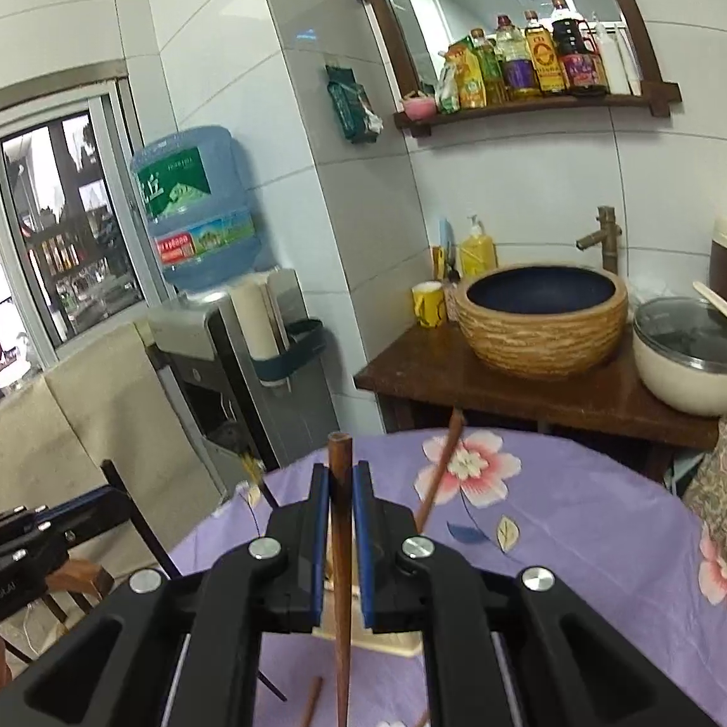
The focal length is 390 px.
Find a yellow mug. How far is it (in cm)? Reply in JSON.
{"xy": [429, 295], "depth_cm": 101.2}
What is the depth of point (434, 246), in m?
1.101
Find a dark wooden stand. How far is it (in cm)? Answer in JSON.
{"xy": [429, 373], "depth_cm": 83.7}
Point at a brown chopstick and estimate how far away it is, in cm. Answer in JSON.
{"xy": [457, 421], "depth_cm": 27.0}
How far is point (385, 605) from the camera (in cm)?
6.6
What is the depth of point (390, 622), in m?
0.065
